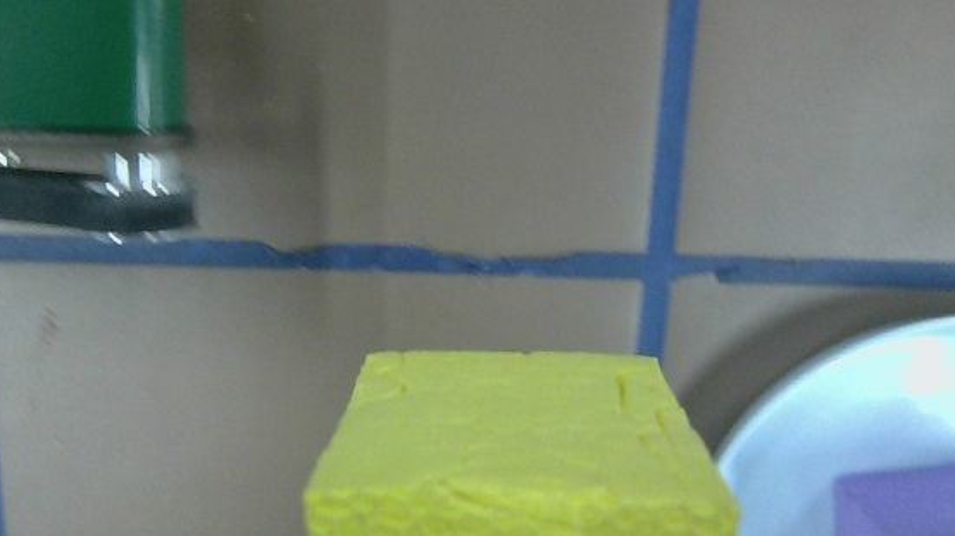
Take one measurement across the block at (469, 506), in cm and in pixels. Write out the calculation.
True size ~ 5.8 cm
Opposite edges: (304, 506), (736, 506)
Size in the image = 736 - 304 = 432 px
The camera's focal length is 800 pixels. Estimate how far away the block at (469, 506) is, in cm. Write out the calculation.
Depth = focal length * true size / size in the image = 800 * 5.8 / 432 = 10.7 cm
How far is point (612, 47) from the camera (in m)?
0.259
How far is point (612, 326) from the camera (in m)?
0.283
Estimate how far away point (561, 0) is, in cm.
25.5
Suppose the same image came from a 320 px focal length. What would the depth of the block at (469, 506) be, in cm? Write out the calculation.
Depth = focal length * true size / size in the image = 320 * 5.8 / 432 = 4.3 cm
